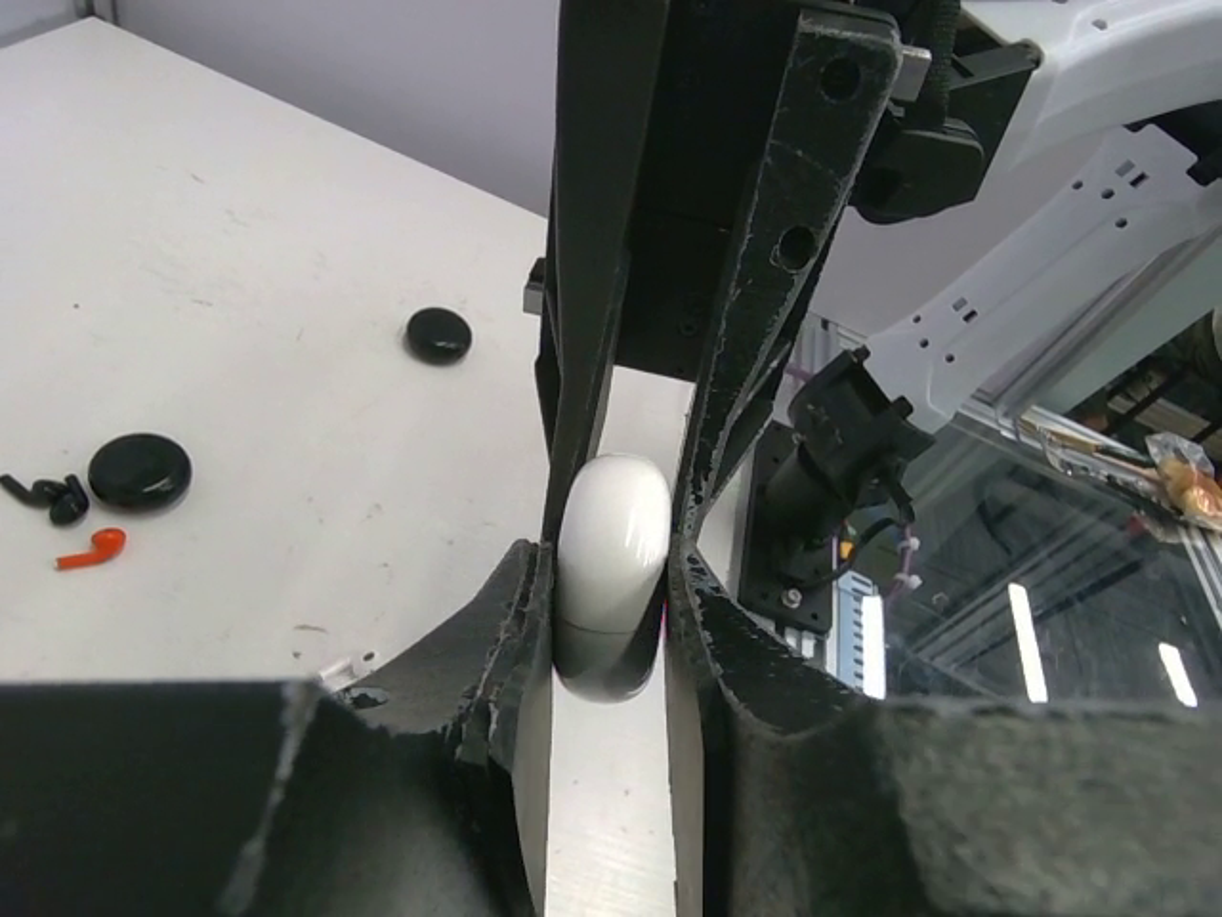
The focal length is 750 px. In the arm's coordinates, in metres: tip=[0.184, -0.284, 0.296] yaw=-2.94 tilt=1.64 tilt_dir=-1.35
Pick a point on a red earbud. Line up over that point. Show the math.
Red earbud: at (107, 539)
Spot straight below the gripper: (612, 556)
Offset right in the picture ~ -0.192 m
Offset up in the picture ~ 0.146 m
Picture right, in the arm's axes = (cos(yaw), sin(yaw)) = (cos(-2.94), sin(-2.94)) = (-0.980, -0.200)
Picture up, in the arm's axes = (-sin(yaw), cos(yaw)) = (0.200, -0.980)
Move = offset right * picture right + offset up * picture up = -0.192 * (-0.980, -0.200) + 0.146 * (0.200, -0.980) = (0.217, -0.105) m
Target = tip + move = (0.184, -0.284) + (0.217, -0.105) = (0.401, -0.389) m
Distance to move = sqrt(0.217**2 + (-0.105)**2) = 0.241 m
Lined up before the move (within 0.02 m)? 0.241 >= 0.02, so no
